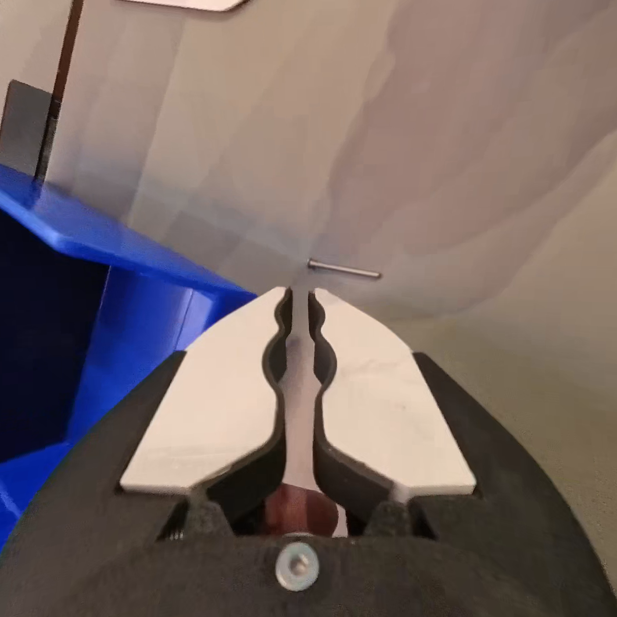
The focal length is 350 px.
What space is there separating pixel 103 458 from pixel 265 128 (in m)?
0.178

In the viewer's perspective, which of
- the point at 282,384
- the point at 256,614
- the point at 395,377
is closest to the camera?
the point at 256,614

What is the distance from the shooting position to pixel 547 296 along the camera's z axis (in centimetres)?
12.8

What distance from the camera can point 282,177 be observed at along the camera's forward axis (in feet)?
0.608

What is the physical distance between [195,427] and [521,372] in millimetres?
117

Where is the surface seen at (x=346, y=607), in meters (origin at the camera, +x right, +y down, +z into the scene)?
(0.005, 0.038, 0.044)

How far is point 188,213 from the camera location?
220 mm

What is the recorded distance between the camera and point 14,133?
34.2 centimetres

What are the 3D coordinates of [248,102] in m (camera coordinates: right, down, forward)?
(-0.034, -0.112, 0.198)

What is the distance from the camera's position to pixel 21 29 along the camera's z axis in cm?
33.7

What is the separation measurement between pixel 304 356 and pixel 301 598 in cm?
13.2

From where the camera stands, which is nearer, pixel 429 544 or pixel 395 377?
pixel 429 544

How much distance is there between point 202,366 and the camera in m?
0.088

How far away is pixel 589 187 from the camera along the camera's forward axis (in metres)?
0.123

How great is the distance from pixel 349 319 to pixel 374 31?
0.457 ft

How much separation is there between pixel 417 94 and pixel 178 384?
150 millimetres

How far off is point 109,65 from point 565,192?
12.09 inches

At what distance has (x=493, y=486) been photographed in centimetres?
6.3

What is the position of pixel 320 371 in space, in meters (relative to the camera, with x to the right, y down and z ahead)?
(0.003, 0.019, 0.105)

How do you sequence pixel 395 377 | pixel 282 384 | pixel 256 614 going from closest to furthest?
pixel 256 614, pixel 395 377, pixel 282 384

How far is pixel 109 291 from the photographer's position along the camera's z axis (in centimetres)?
25.5
